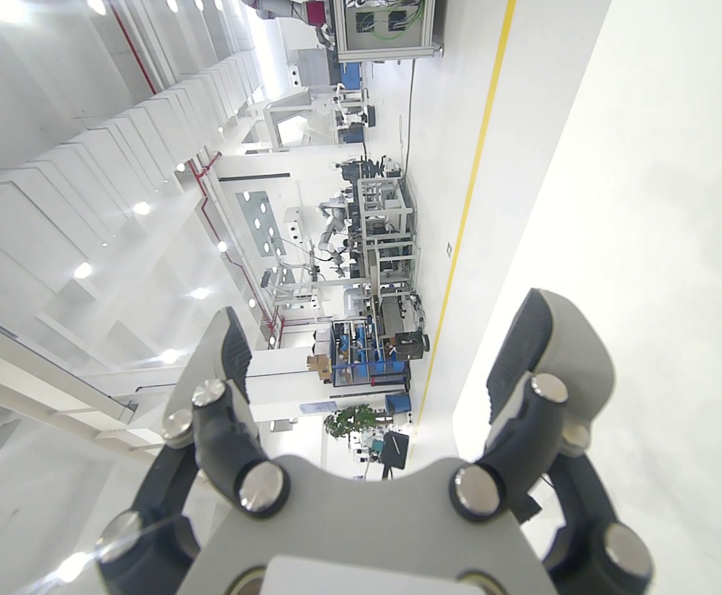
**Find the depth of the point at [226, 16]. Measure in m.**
The point at [226, 16] sits about 5.287 m away.

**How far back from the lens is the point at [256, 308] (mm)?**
It's 7288 mm away.

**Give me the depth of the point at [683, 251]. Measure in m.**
The depth is 0.187 m.

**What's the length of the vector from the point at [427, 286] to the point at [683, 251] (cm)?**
Just about 371.9 cm.

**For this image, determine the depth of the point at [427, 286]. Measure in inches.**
It's roughly 151.1 in from the lens.

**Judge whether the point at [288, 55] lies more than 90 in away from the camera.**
Yes.

